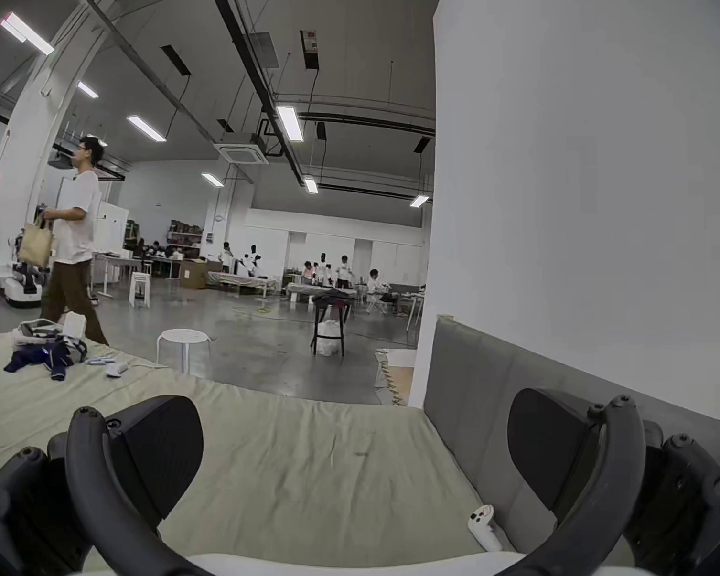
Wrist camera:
> which one closer to camera, the surface at (215, 399) or the surface at (212, 356)?
The surface at (215, 399).
> How far is the surface at (184, 58) from me, looking through this camera? Round it. Write numbers in words.
Twelve feet.
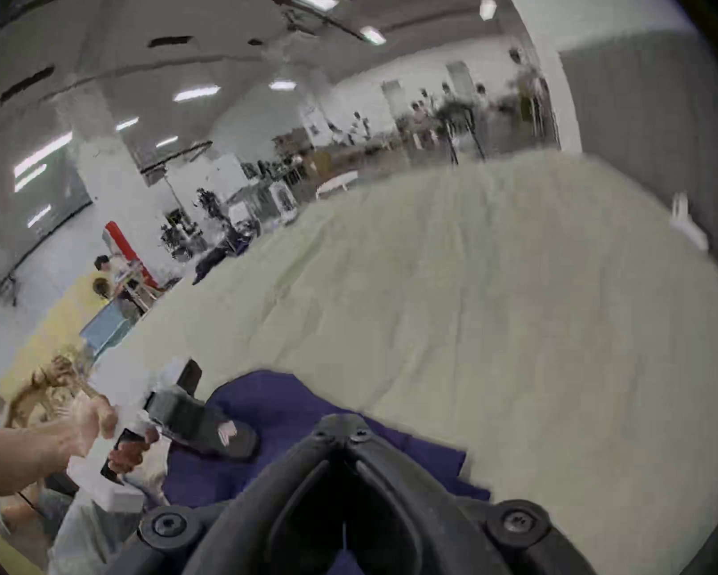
> which one closer to camera, the surface at (224, 335) or the surface at (469, 377)?
The surface at (469, 377).
> How far is the surface at (421, 305) from me, looking through this camera? Round it. Write numbers in words.
One foot.
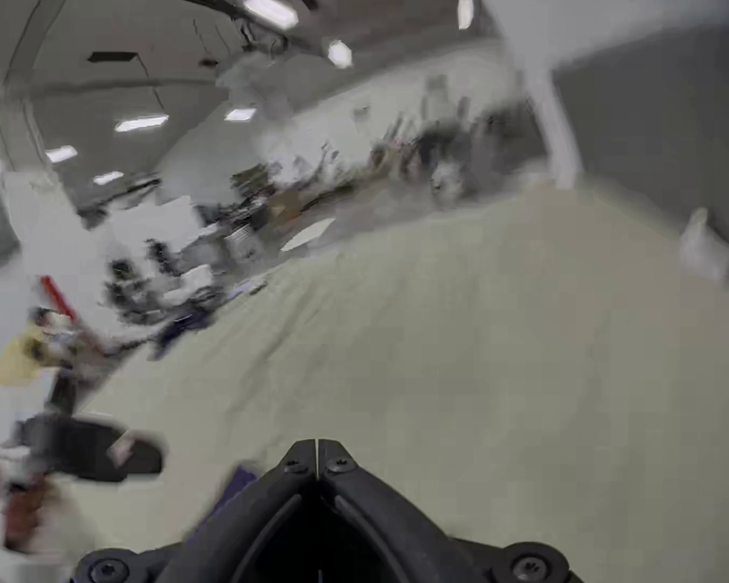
> which one closer to camera, the surface at (525, 501) or the surface at (425, 424)?
The surface at (525, 501).
> How far is the surface at (396, 428) from me, looking through this camera? Round it. Write numbers in words.
One foot.
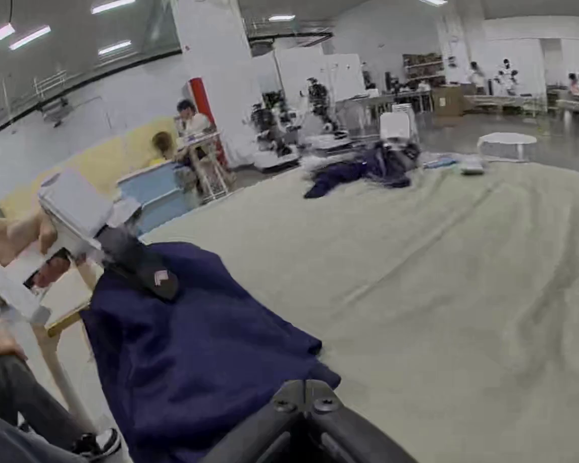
> which one closer to camera, the surface at (355, 307) or the surface at (305, 240)?
The surface at (355, 307).
> How far is the surface at (321, 229) from me, looking through this camera? Round it. Write numbers in words.
Two feet.
